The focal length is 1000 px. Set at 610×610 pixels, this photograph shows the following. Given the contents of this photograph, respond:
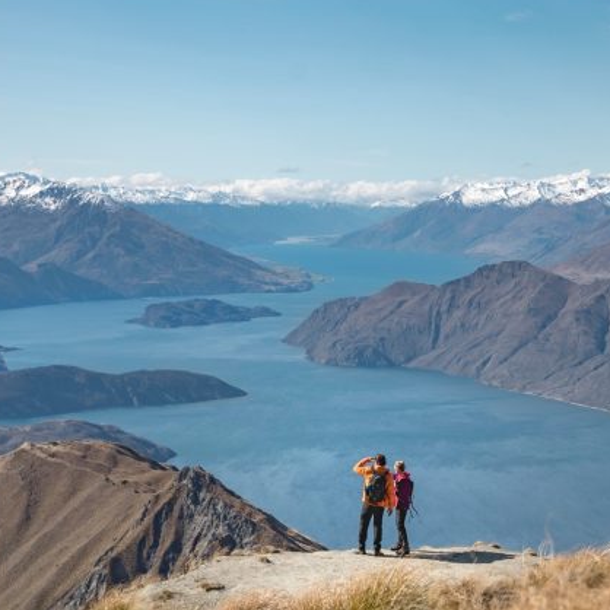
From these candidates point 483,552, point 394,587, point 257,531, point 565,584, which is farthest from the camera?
point 257,531

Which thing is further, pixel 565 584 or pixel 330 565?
pixel 330 565

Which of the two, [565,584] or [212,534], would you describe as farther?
[212,534]

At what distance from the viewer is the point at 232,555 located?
794 inches

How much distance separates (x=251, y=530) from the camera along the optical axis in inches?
2987

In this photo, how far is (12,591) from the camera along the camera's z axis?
7484cm

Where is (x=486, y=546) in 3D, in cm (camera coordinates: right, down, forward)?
(423, 563, 2299)

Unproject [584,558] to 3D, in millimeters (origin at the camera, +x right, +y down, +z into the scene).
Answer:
(3148, 2856, 11103)

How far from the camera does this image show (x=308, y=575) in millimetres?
17280

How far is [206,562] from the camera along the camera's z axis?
18.7m

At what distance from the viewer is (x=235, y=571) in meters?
17.6

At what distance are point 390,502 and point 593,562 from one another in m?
10.4

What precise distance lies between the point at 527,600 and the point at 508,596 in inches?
125

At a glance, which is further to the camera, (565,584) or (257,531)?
(257,531)

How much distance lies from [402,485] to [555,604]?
48.6ft

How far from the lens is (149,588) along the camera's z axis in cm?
1526

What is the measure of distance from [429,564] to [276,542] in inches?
2169

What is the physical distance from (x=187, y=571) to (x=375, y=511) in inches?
188

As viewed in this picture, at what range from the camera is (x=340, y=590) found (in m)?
10.8

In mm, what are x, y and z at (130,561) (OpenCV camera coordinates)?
(-13328, 19609, 76102)

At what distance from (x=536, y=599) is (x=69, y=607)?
66688mm

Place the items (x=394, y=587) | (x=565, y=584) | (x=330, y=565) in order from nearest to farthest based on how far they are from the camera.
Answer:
(x=565, y=584)
(x=394, y=587)
(x=330, y=565)

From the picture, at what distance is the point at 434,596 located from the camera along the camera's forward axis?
10.7 metres
